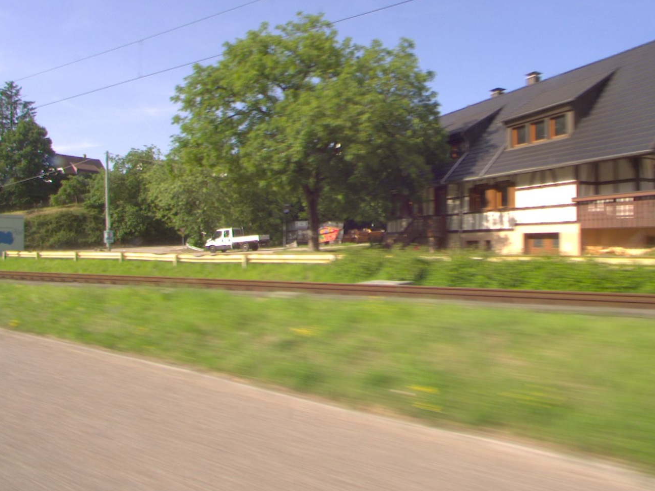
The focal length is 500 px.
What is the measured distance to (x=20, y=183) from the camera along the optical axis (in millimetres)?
83305

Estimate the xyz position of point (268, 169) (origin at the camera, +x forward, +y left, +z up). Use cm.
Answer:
(2654, 305, 385)

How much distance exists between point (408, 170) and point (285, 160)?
583cm

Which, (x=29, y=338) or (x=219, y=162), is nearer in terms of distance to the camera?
(x=29, y=338)

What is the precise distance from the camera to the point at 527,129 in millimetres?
23005

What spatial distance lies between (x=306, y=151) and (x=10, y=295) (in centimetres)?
1734

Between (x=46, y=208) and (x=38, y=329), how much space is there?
8098cm

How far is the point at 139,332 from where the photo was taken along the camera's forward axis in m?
6.31

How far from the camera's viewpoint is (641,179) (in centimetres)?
1855

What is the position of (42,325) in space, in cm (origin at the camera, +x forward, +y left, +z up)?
(766, 414, -112)

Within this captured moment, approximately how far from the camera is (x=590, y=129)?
19979 mm

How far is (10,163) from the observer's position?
274 ft

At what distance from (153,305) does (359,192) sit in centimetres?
1980

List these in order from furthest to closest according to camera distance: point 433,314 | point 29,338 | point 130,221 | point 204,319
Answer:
point 130,221, point 29,338, point 204,319, point 433,314

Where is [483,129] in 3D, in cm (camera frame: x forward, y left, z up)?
(2772, -892, 635)

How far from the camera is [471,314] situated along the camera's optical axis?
5.49m

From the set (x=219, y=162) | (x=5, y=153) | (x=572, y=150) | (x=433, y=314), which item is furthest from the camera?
(x=5, y=153)

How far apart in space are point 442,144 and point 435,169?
3346mm

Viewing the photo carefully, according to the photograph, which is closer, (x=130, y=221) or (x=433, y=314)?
(x=433, y=314)

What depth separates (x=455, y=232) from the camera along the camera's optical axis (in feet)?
87.4

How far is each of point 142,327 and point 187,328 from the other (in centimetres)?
72

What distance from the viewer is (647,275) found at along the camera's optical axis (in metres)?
10.8
